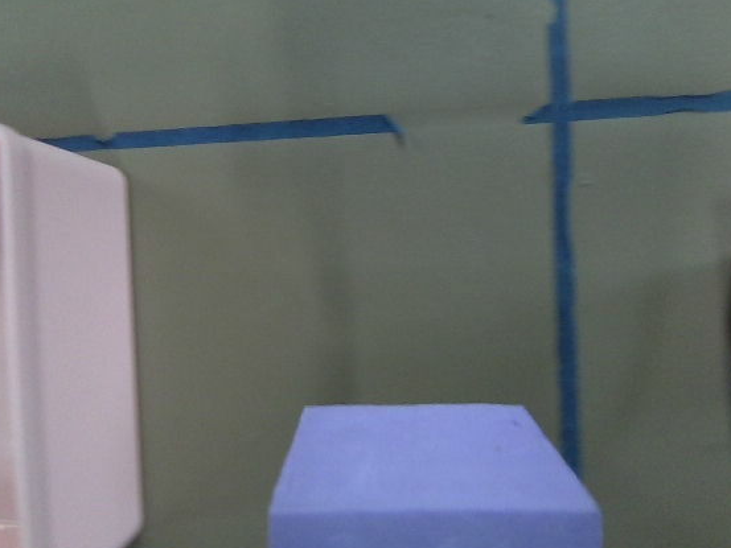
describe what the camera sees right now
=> A purple block at the bottom edge, part of a pale pink plastic container on the left, and strips of blue tape on a dull greenish-grey surface.
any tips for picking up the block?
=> Grip it squarely on two opposite sides with light pressure, in case it's soft.
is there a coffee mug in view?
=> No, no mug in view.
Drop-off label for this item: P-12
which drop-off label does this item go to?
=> P-12
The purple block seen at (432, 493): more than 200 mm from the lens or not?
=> No.
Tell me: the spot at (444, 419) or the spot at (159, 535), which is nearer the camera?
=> spot at (444, 419)
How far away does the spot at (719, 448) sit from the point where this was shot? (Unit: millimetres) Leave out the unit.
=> 306
